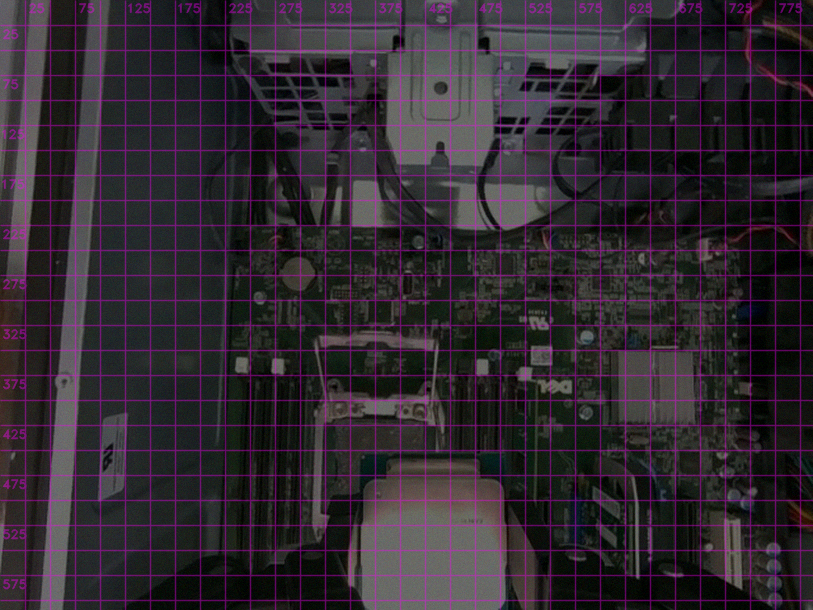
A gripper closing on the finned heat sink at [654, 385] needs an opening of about 4.5 centimeters.
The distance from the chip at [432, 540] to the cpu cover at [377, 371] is 15.6 centimeters.
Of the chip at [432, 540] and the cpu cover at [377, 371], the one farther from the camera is the cpu cover.
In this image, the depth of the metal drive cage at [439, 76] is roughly 22.7 centimeters.
